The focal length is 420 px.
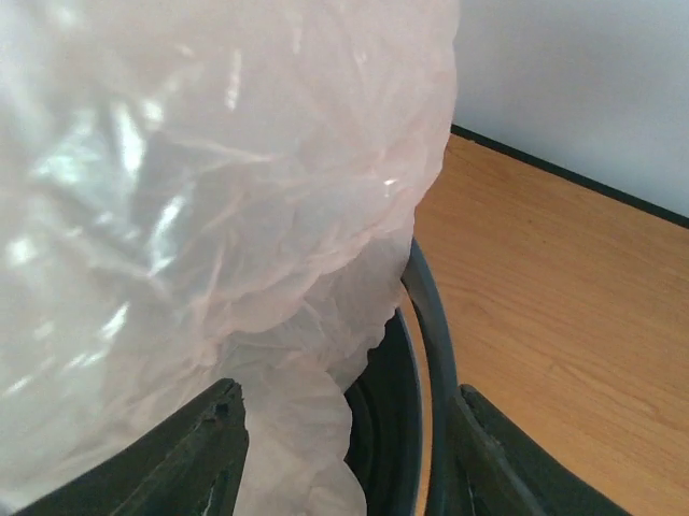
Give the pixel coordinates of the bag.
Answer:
(215,194)

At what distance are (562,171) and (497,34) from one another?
0.570 ft

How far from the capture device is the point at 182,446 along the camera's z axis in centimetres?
6.4

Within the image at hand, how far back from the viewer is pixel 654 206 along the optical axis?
456mm

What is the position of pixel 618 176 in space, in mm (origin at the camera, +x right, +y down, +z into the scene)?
(303, -88, 461)

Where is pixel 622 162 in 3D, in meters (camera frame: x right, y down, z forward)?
(0.297, -0.099, 0.444)

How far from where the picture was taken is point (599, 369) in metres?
0.371

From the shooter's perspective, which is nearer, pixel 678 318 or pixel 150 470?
pixel 150 470

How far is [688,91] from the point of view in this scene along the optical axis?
1.169 feet

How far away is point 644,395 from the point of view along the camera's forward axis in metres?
0.359

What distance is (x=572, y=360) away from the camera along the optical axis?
0.377m

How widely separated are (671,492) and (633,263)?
20.0 cm

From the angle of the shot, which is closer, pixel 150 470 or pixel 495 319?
pixel 150 470

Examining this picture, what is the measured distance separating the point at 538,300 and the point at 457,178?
0.522ft

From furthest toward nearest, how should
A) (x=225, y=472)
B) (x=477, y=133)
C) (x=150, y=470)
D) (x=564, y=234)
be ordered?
(x=477, y=133) → (x=564, y=234) → (x=225, y=472) → (x=150, y=470)

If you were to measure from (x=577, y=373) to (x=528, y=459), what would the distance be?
1.203 ft

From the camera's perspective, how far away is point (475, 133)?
0.521 metres

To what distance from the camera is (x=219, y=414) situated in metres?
0.079
